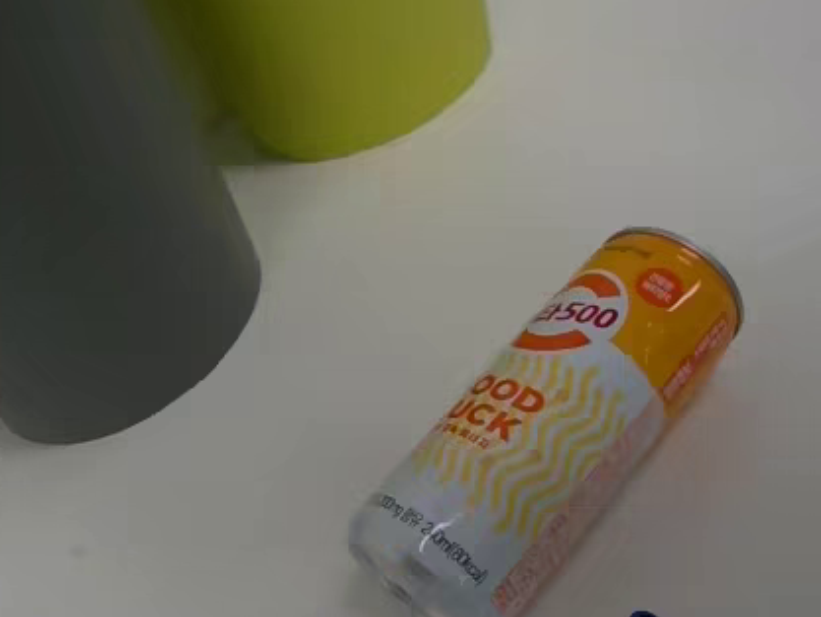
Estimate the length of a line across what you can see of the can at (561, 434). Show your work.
Physical size ≈ 5.4 cm
Edge pixels: (486, 369), (622, 487)
Size in pixels = √((622 - 486)² + (487 - 369)²) = 180 px
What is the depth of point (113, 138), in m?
0.286
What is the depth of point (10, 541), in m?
0.339
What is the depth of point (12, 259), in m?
0.283
